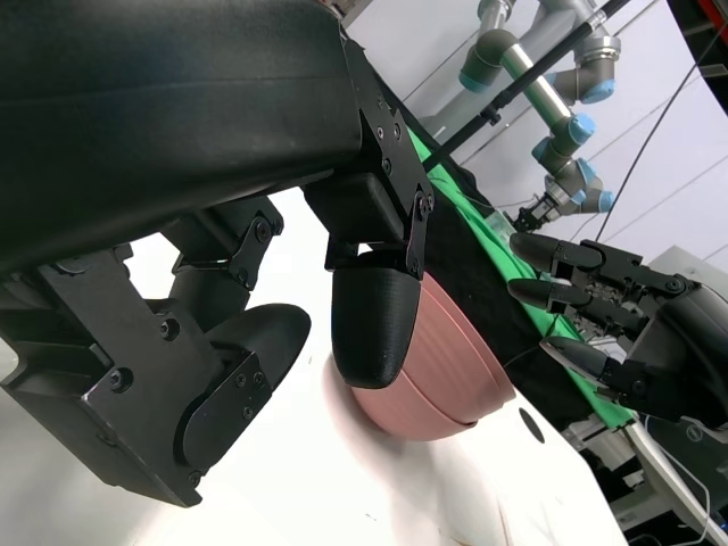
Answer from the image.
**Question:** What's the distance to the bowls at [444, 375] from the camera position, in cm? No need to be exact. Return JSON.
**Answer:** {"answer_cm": 29}

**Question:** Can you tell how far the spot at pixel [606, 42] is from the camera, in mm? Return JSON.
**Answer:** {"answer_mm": 1617}

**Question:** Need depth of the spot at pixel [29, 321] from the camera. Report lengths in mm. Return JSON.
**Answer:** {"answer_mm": 76}

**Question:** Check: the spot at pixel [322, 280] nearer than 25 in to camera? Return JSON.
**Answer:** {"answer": true}

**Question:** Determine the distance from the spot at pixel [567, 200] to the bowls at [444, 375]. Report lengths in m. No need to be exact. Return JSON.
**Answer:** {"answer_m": 1.33}

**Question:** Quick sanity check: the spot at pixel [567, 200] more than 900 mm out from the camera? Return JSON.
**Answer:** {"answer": true}

